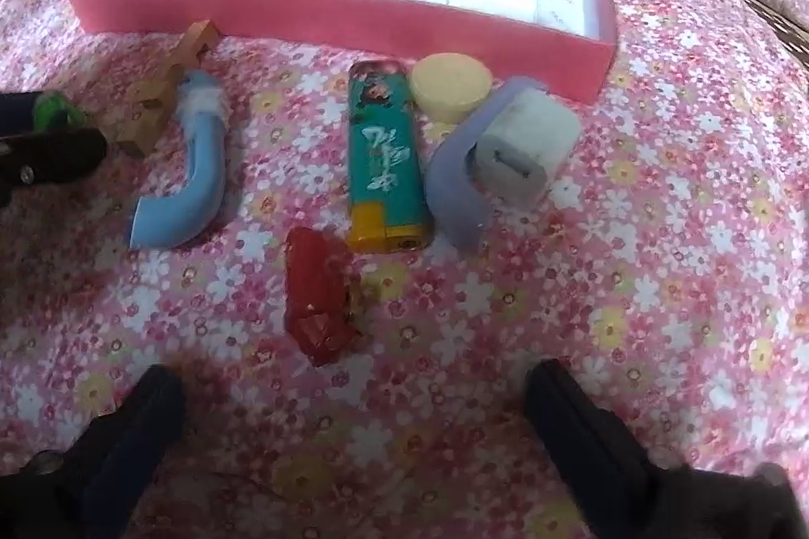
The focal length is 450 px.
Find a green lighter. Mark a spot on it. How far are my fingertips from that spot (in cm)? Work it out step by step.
Where the fingertips would meet: pixel (360, 365), depth ≈ 12.9 cm
Green lighter: pixel (385, 155), depth ≈ 13.9 cm
Ahead = object depth − fingertip depth = 13.9 − 12.9 = 1.0 cm
Right of the fingertips ≈ 0.8 cm
Down from the fingertips ≈ -6.4 cm
Total distance = √(ahead² + right² + down²) = √(1.0² + 0.8² + (-6.4)²) = 6.5 cm
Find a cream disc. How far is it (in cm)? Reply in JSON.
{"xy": [450, 87], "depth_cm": 15.3}
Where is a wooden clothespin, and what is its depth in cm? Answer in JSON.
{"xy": [161, 90], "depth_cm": 16.0}
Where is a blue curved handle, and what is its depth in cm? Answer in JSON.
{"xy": [197, 170], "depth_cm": 13.6}
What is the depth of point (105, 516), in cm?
6.3
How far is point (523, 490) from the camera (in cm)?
9.5
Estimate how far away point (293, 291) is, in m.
0.118
